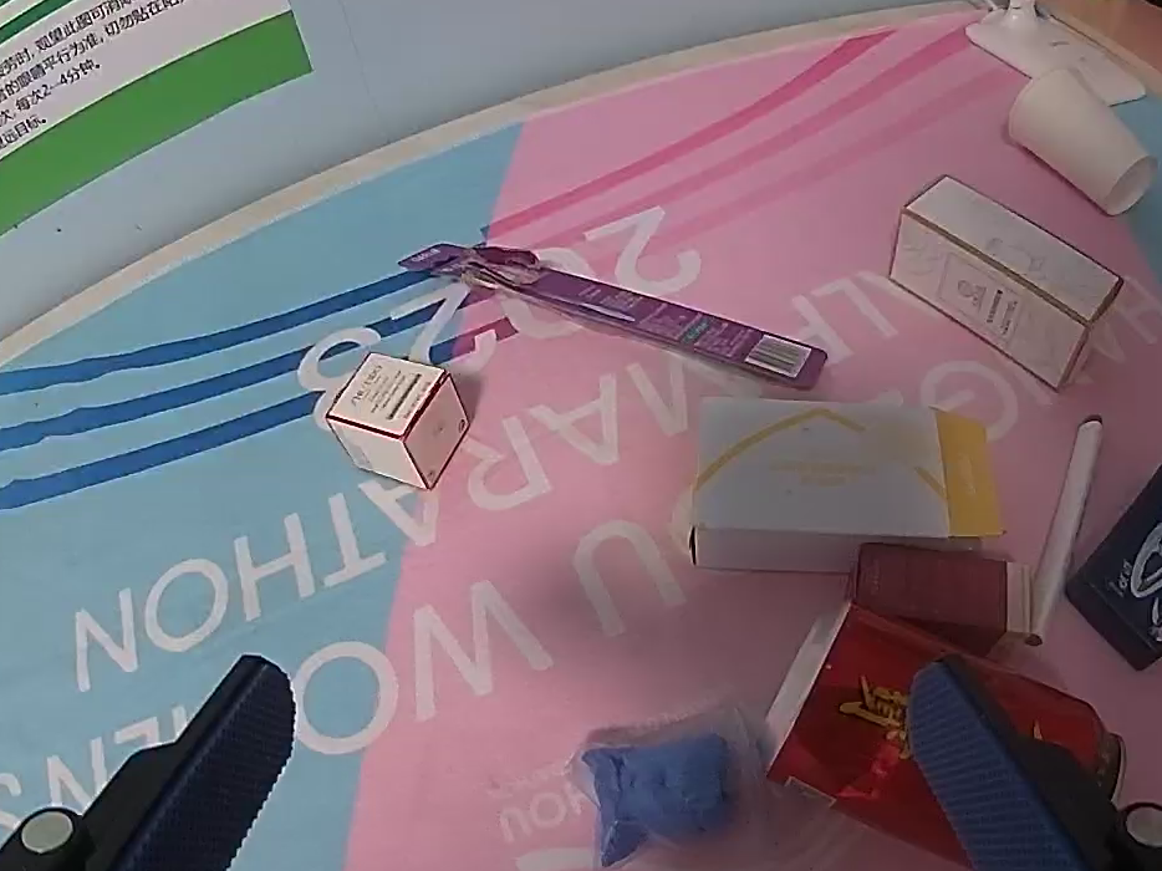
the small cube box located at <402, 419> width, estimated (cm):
6.2
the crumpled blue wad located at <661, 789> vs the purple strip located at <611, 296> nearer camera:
crumpled blue wad
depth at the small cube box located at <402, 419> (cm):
31.5
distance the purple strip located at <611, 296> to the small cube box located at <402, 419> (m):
0.132
